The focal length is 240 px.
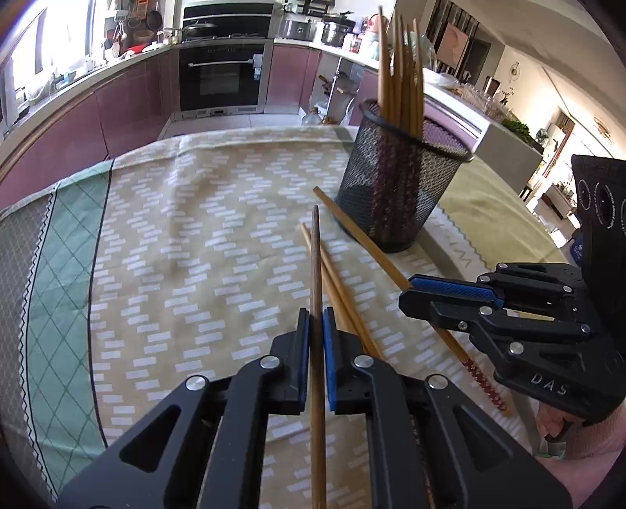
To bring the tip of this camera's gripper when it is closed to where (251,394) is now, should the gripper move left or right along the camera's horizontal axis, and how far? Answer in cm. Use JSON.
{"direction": "left", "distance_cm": 1.9}

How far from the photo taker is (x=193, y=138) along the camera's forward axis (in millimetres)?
217

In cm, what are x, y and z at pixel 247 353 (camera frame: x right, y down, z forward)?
(-3.7, 5.6, 12.2)

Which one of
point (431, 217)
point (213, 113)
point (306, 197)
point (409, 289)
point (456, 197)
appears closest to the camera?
point (409, 289)

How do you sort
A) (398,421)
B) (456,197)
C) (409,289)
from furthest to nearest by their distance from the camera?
(456,197)
(409,289)
(398,421)

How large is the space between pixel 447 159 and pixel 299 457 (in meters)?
0.18

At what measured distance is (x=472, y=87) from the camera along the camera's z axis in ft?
2.17

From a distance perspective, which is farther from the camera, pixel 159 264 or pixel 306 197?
pixel 306 197

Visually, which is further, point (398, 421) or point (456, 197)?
point (456, 197)

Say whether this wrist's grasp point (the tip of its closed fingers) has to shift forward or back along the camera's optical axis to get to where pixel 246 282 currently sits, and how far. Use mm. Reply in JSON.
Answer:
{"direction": "forward", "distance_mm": 19}

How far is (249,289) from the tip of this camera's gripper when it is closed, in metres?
0.05

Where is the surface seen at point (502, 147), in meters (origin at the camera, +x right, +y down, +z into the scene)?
(0.630, -0.356, 0.563)

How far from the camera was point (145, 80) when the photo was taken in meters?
0.93

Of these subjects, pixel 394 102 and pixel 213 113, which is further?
pixel 213 113

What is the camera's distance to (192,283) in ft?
0.46

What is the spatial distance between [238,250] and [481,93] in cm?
106.7

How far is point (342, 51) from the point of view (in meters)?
1.14

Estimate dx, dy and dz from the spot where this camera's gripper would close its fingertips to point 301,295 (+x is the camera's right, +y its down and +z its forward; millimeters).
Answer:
(-8, -8, 22)

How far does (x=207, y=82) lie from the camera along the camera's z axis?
1.58 m

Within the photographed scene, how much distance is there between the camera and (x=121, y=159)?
0.592 feet

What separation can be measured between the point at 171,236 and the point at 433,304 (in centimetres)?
17.8

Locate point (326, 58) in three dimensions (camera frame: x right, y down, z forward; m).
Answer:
(0.090, -1.514, 1.425)

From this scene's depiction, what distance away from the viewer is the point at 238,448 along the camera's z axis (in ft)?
0.14

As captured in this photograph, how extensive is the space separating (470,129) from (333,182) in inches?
25.72

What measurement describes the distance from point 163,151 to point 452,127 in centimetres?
81.7

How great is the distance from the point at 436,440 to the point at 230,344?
0.11 metres

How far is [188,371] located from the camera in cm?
10.8
